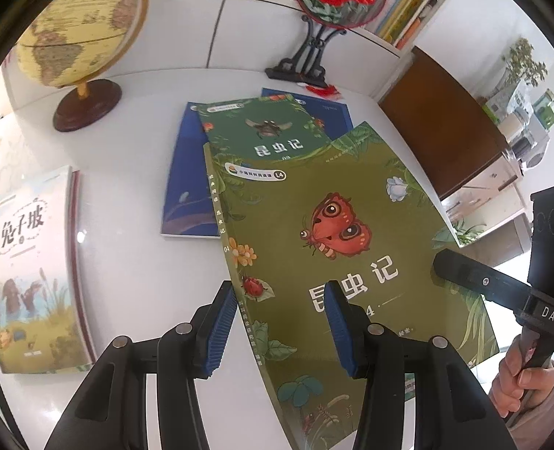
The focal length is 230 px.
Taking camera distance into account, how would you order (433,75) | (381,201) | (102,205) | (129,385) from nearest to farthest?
(129,385), (381,201), (102,205), (433,75)

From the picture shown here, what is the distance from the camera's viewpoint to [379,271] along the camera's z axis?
13.6 cm

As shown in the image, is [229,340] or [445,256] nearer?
[445,256]

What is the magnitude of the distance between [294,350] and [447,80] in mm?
642

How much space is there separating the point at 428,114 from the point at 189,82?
1.852 feet

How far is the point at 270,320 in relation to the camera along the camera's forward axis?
114 mm

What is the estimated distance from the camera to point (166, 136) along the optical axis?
261 millimetres

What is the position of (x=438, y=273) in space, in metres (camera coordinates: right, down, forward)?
(0.116, 0.034, 0.129)

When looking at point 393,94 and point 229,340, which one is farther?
point 393,94

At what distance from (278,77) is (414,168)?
37.7 centimetres

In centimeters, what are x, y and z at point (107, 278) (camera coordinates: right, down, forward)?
(-16.0, 5.0, 16.4)

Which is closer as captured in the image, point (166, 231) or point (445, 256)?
point (445, 256)

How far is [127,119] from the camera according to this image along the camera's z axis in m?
0.251

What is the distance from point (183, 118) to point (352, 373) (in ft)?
1.098

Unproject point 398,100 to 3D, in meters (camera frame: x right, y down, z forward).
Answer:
(0.350, -0.363, 0.512)

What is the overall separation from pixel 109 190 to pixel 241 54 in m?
0.369

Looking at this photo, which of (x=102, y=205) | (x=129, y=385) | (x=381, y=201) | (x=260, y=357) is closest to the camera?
(x=129, y=385)

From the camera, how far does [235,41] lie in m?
0.330

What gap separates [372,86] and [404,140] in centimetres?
19.0

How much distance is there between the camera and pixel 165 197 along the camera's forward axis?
0.223 metres

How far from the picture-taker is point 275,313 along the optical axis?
0.381 ft

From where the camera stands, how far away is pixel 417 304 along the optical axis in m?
0.125

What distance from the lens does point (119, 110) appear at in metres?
0.253
